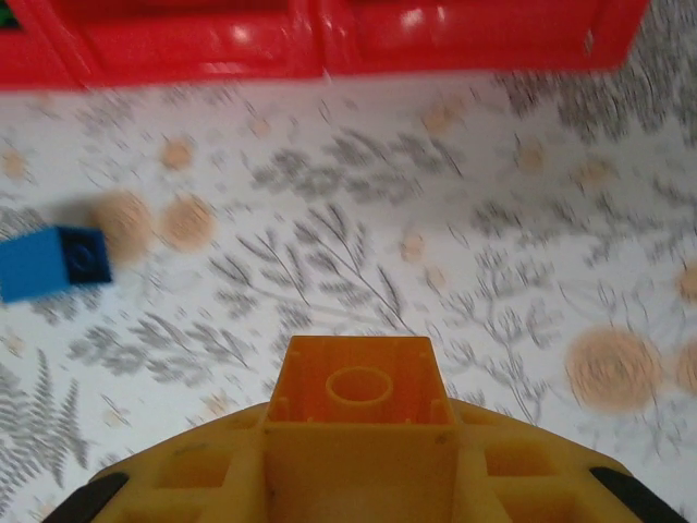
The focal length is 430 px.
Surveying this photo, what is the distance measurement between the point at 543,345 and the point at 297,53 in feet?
0.562

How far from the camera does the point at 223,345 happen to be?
8.78 inches

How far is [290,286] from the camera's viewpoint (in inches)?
8.57

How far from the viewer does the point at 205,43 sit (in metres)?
0.182

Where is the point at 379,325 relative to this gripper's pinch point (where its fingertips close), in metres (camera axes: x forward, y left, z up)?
(0.117, -0.013, 0.004)

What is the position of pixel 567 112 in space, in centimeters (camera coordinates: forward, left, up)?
(19.7, -10.1, 6.9)

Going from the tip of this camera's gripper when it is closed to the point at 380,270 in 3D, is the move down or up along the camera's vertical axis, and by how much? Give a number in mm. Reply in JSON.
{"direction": "up", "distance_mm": 31}

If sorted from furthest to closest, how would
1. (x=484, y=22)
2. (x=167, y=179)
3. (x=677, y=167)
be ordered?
(x=167, y=179) > (x=677, y=167) > (x=484, y=22)

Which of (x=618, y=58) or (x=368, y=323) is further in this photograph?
(x=368, y=323)

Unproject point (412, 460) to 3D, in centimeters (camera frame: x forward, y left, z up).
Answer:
(6.6, -0.9, -3.1)

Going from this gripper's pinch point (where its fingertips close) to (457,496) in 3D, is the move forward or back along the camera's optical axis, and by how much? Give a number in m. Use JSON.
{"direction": "back", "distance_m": 0.035}

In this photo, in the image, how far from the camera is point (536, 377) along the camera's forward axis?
0.650 feet

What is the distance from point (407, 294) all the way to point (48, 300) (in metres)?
0.204

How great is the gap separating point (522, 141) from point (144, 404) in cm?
23.8

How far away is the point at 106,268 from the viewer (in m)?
0.231

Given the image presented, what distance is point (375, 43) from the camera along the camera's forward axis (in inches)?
6.77

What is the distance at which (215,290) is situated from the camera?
0.224m

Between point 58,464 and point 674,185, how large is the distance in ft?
1.145

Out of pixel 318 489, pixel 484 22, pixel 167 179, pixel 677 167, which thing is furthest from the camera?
pixel 167 179

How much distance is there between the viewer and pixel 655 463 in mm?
189

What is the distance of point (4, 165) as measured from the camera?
246 mm

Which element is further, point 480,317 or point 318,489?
point 480,317

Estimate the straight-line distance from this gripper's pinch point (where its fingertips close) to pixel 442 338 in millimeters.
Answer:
120

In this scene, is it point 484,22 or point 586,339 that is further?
point 586,339

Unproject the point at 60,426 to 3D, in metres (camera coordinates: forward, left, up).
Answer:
(0.238, 0.165, -0.094)

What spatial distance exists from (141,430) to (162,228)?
11.1cm

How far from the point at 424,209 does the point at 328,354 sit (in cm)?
13.2
